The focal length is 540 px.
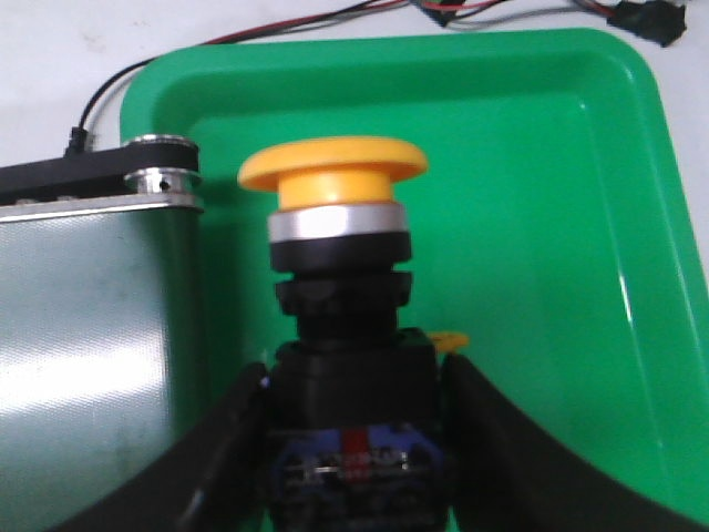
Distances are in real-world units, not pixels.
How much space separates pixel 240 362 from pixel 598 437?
0.581ft

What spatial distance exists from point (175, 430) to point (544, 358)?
178 millimetres

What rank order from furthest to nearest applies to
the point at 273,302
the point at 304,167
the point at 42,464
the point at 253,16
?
the point at 253,16 > the point at 273,302 > the point at 42,464 > the point at 304,167

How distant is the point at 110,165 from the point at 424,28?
184 millimetres

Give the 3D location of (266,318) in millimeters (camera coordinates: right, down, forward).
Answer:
(-44, 30, 256)

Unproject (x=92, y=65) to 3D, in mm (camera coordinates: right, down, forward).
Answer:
(-129, -91, 265)

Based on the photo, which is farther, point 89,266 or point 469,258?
point 469,258

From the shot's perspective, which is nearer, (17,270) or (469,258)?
(17,270)

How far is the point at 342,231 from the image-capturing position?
96 mm

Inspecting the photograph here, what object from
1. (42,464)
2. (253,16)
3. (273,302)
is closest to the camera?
(42,464)

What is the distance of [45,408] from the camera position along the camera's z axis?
17.6 cm

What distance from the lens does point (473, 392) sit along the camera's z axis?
0.096 meters

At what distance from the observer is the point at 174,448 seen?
8.2 cm

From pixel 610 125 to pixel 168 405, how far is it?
25.2cm

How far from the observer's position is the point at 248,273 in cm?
25.9

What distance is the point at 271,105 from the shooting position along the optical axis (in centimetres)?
27.1

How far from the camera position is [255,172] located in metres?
0.101

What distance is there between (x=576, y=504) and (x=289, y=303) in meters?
0.057

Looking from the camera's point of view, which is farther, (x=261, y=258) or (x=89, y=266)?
(x=261, y=258)

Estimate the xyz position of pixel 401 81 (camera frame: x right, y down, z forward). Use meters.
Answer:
(0.021, -0.087, 0.273)

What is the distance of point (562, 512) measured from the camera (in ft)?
0.207

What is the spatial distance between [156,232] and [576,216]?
8.31 inches

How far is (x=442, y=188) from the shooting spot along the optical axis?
0.929 ft
